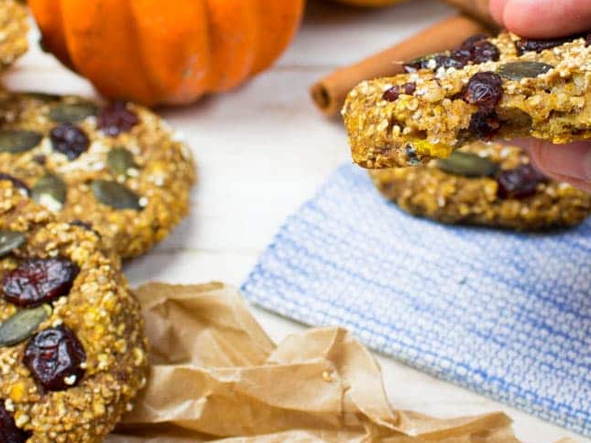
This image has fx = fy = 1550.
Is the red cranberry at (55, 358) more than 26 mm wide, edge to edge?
no
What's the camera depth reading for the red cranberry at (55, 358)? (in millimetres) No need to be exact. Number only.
336
